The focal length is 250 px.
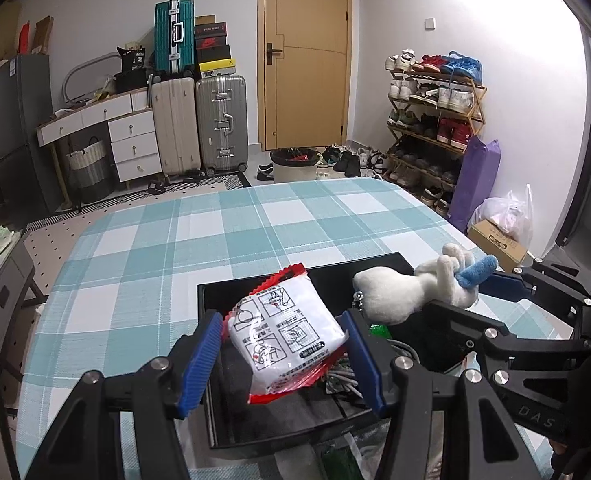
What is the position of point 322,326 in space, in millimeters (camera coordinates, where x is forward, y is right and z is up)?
(110, 13, -39)

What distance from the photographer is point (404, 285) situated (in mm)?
134

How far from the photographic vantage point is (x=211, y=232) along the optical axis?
0.363 m

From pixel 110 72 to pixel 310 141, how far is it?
6.448 ft

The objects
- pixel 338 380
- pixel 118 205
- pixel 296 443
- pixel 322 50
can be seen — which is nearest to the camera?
pixel 296 443

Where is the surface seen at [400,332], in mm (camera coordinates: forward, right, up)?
(202, 97, -83)

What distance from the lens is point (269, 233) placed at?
0.365m

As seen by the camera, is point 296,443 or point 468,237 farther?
point 468,237

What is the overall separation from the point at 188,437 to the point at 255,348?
0.417 ft

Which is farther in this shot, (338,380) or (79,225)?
(79,225)

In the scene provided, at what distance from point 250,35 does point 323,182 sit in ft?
6.451

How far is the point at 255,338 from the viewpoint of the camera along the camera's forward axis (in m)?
0.102

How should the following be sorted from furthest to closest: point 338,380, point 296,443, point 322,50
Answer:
point 322,50
point 338,380
point 296,443

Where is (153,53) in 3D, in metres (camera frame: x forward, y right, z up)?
(1.164, -0.959, 1.321)

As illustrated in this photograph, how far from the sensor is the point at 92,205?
1.404m

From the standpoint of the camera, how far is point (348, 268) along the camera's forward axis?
204 mm

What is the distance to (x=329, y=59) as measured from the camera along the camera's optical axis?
6.289ft

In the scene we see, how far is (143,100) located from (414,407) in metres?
1.889

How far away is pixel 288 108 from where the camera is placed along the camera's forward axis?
2.106 m

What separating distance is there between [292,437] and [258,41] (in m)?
2.389

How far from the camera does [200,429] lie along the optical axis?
0.463ft

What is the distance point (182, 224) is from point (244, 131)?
147.8cm

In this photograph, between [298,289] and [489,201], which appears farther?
[489,201]
